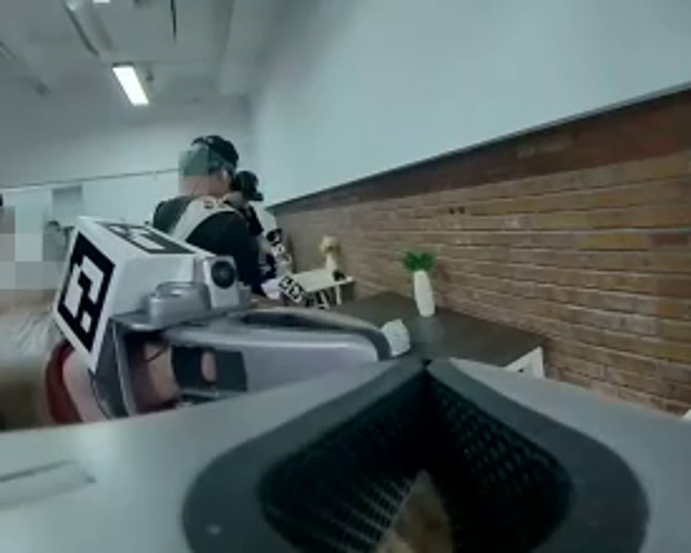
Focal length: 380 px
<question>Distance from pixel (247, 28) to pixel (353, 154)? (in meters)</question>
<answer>In the real scene, pixel (353, 154) and pixel (247, 28) are separated by 2.021 m, point to point.</answer>
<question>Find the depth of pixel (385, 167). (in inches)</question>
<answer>In this image, the depth of pixel (385, 167) is roughly 61.0 in.</answer>
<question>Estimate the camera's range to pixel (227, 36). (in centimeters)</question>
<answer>From the lens, pixel (227, 36) is about 295.4 cm away.</answer>
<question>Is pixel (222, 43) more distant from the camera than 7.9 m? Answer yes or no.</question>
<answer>no</answer>
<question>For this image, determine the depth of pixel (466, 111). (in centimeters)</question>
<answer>In camera coordinates, pixel (466, 111) has a depth of 98.9 cm.</answer>
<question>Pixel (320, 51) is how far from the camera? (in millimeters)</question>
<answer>The camera is separated from pixel (320, 51) by 1940 mm.</answer>
